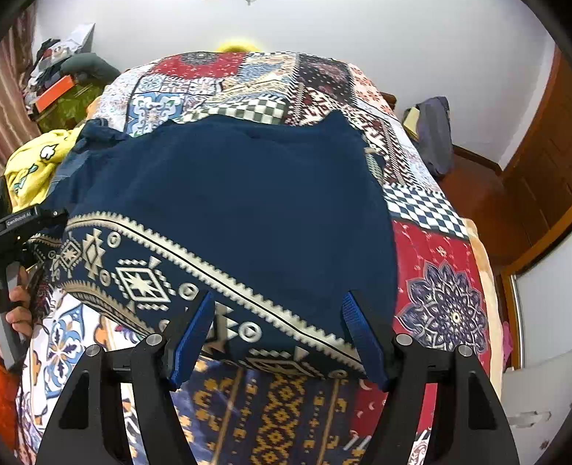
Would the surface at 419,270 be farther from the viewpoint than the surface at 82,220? Yes
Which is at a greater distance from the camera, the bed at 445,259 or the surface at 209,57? surface at 209,57
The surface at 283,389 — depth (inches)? 5.2
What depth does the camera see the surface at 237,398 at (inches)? 4.8
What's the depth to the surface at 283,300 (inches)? 5.2
